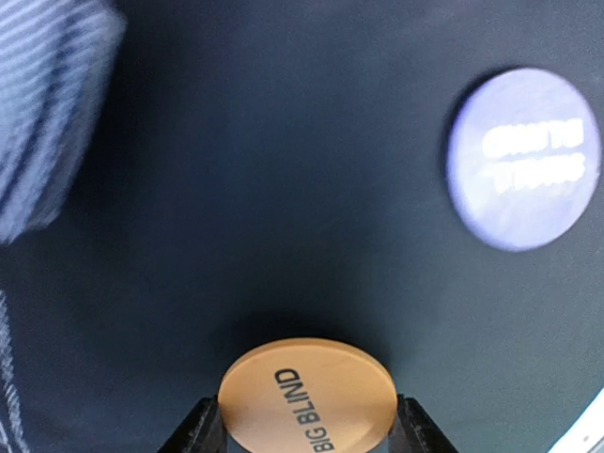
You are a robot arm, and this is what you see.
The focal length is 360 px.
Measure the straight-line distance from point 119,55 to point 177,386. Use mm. 104
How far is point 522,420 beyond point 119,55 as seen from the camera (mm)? 29
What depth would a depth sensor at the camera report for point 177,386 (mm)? 111
